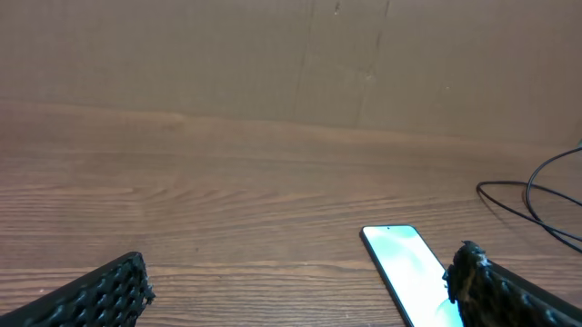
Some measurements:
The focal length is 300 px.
The phone at (409,266) on the left side of the tool? Nope
Tell me how far into the scene the phone at (409,266) sits, measured from the camera. Report lengths in cm. Answer in a sentence. The depth of the phone at (409,266) is 32.2 cm.
